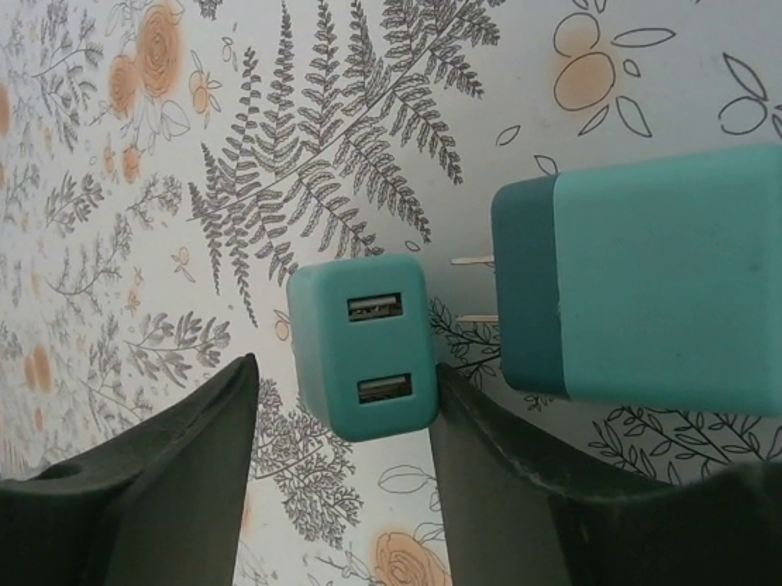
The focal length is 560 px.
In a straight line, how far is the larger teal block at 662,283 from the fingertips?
Approximately 8.5 centimeters
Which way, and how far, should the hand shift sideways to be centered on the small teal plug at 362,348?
0.5 centimeters right
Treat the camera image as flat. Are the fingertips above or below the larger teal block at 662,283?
Below
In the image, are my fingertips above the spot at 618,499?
Yes
